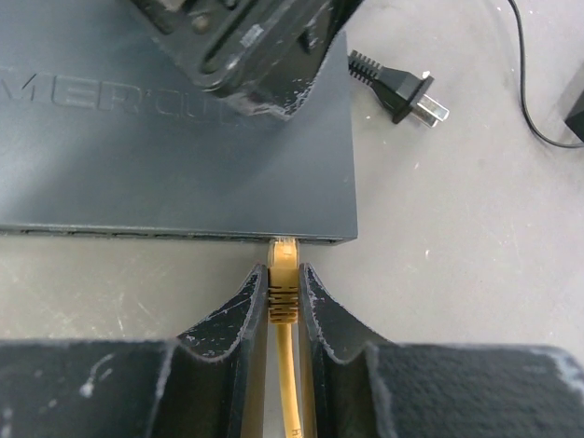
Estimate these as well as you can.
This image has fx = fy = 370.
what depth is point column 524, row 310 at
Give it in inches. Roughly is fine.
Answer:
8 in.
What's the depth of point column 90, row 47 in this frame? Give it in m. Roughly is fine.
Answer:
0.13 m.
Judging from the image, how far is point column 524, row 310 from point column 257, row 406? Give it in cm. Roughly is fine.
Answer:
18 cm.
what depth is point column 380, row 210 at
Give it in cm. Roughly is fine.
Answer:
18 cm.
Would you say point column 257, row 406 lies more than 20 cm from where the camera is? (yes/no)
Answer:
No.
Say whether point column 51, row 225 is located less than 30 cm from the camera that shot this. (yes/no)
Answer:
Yes.
